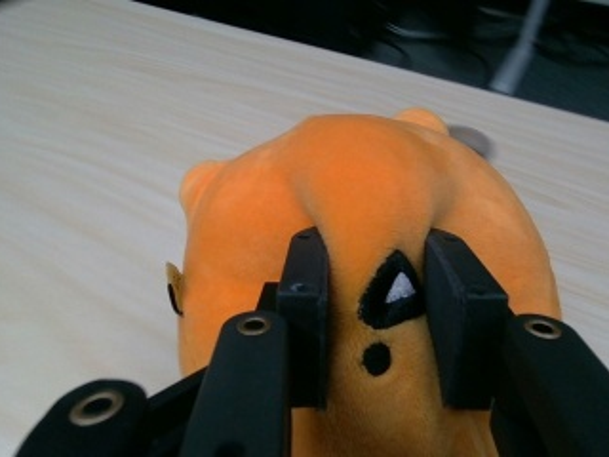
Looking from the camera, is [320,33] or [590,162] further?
[320,33]

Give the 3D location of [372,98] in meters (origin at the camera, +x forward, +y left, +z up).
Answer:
(0.361, -0.060, 0.115)

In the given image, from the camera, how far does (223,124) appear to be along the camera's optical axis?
0.35m

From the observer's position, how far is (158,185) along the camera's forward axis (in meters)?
0.30

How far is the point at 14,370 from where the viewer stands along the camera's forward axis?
0.22 m

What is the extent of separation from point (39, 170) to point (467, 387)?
1.139 ft

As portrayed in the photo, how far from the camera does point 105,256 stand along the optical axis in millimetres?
266

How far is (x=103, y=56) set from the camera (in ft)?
1.42

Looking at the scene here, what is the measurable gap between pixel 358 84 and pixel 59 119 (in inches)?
10.30

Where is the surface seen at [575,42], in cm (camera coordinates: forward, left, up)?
(165.0, -113.9, 78.1)

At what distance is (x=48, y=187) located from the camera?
31.1cm

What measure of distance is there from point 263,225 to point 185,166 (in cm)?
22.9

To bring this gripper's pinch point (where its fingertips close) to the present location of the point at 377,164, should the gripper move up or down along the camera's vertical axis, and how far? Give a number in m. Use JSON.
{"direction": "up", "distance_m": 0.021}

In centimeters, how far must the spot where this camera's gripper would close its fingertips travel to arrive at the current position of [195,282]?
4.8

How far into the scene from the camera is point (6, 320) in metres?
0.24

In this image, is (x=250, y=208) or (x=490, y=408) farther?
(x=250, y=208)

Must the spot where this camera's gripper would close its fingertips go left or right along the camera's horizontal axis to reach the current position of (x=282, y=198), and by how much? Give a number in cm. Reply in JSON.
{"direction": "left", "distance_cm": 2.2}

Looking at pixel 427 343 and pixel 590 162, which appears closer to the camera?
pixel 427 343

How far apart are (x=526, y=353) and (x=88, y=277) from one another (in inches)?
10.08

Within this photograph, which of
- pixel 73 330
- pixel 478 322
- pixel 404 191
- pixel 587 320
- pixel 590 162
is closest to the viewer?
pixel 478 322

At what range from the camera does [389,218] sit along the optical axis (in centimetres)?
8.9

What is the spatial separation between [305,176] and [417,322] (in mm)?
42

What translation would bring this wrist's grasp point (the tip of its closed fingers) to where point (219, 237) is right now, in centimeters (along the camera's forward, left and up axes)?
(0.2, 3.9, 0.4)

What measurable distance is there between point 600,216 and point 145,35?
1.531 feet

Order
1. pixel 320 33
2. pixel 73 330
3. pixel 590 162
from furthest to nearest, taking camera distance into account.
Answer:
pixel 320 33, pixel 590 162, pixel 73 330

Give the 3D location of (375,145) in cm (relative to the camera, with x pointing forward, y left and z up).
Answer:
(9.9, -1.7, 2.0)

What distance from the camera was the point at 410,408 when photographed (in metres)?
0.08
